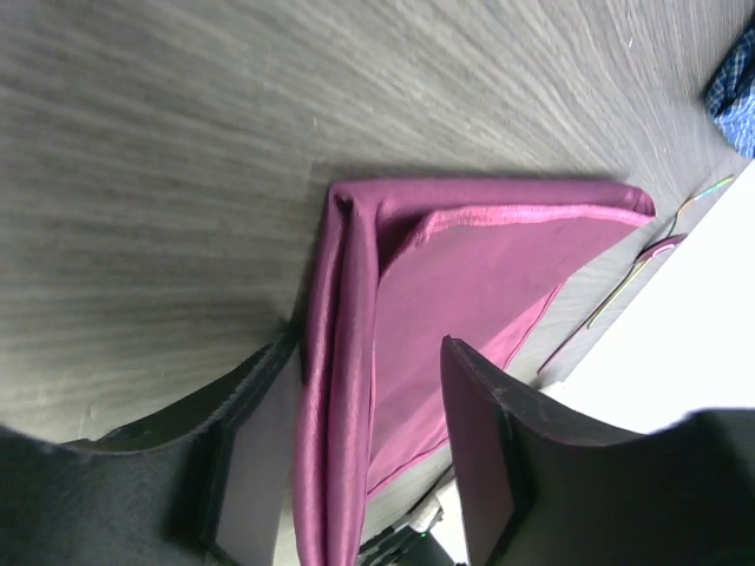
[request] How far is the fabric at <426, 260> from me, looking through this camera? Report lengths in cm. Format: JSON
[reply] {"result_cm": 16.2}
[request] Which direction and how far sideways to align the fingertips with the fabric at <426, 260>? Report lengths in cm. Format: JSON Count right as positive.
[reply] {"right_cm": 2.0}
